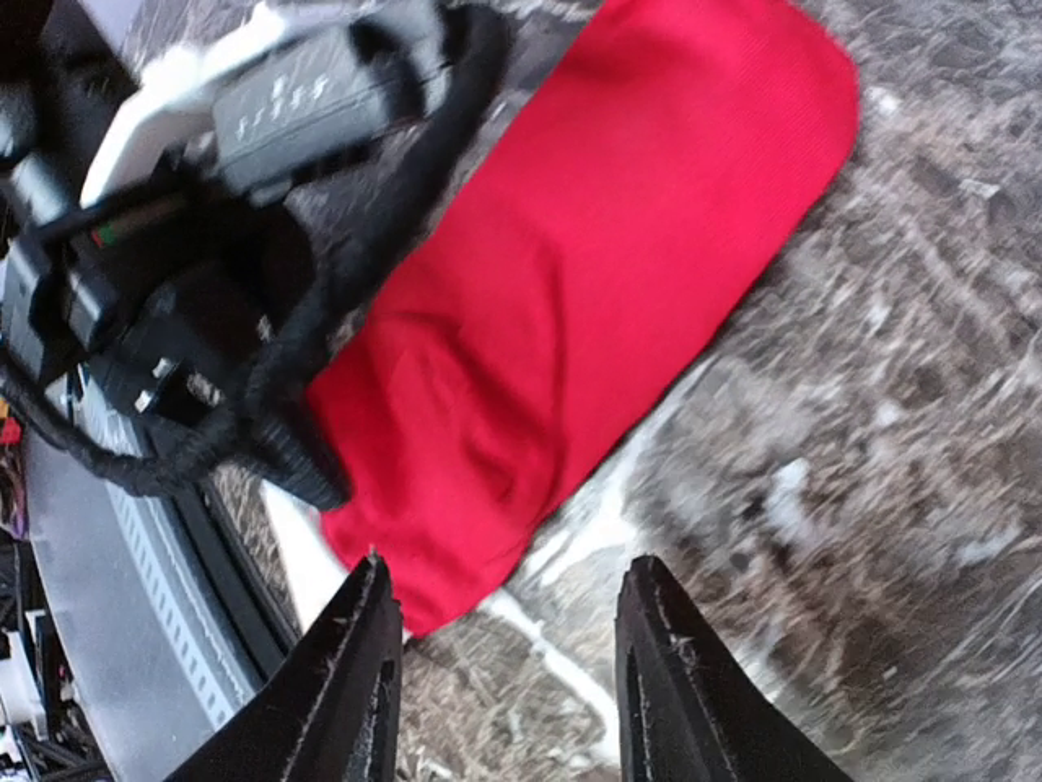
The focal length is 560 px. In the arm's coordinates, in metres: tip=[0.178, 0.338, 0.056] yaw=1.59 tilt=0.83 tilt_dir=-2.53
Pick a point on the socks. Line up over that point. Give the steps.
Socks: pixel (601, 276)
Spot straight below the gripper: (508, 672)
Error right in the picture ≈ 0.008 m
Error up in the picture ≈ 0.087 m
Picture right, in the arm's axes = (cos(yaw), sin(yaw)) = (cos(1.59), sin(1.59)) = (-0.019, 1.000)
Picture up, in the arm's axes = (-sin(yaw), cos(yaw)) = (-1.000, -0.019)
Move = error right × picture right + error up × picture up = 0.008 × (-0.019, 1.000) + 0.087 × (-1.000, -0.019) = (-0.087, 0.006) m
Goal = tip + move = (0.178, 0.338) + (-0.087, 0.006) = (0.091, 0.344) m
Length of the move = √((-0.087)² + 0.006²) = 0.087 m
Already lined up (within 0.02 m)? 0.087 ≥ 0.02, so no
